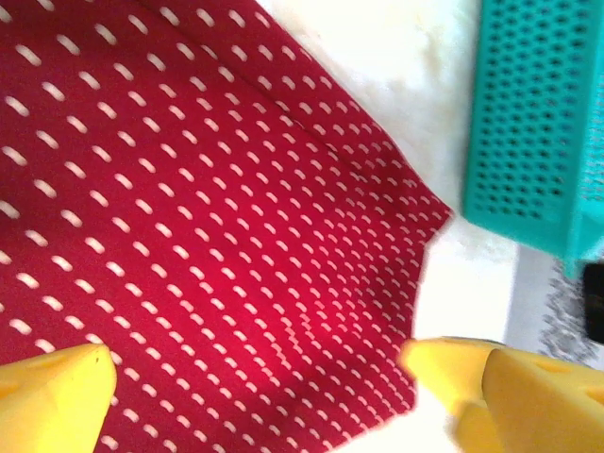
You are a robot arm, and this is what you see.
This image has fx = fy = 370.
With a tolerance of 0.02 meters, is the gripper pointed at the red skirt at pixel column 217, row 236? nope
Forward distance along the tool axis, fingertips to the red skirt at pixel column 217, row 236? Answer in metres. Reply in plain English. Roughly 0.091 meters ahead of the tips.
